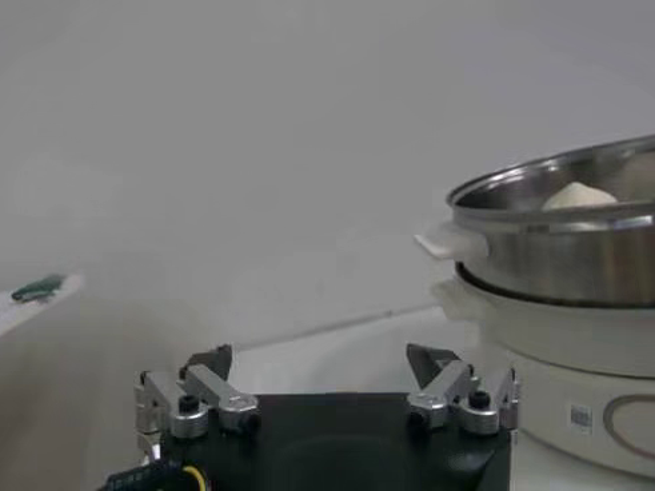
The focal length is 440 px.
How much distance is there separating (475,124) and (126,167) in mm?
539

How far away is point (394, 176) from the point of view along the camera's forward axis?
2.266ft

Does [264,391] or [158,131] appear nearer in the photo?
[264,391]

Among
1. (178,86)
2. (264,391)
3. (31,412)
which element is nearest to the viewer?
(264,391)

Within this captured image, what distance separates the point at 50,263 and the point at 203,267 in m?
0.25

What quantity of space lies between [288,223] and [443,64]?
32.9 centimetres

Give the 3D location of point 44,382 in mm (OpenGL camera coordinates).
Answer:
(-508, -245, -745)

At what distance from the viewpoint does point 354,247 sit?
0.71m

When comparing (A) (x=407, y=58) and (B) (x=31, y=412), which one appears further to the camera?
(B) (x=31, y=412)

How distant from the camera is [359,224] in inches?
27.83

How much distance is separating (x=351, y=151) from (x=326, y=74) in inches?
4.67

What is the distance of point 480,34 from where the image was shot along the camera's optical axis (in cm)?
64.6

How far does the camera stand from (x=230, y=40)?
0.63m

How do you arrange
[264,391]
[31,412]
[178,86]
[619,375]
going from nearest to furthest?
[619,375]
[264,391]
[178,86]
[31,412]

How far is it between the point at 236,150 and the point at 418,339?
0.39 m

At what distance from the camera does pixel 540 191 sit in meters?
0.52

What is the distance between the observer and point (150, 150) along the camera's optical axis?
655mm

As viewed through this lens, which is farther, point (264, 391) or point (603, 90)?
point (603, 90)

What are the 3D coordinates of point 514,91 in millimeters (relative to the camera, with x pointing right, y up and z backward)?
(275, 228, -668)

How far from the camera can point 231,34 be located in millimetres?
624

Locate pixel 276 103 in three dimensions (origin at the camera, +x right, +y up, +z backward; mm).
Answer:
(-77, 212, -652)

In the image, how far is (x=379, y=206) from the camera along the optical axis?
701 mm

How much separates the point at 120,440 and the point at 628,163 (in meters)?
0.89
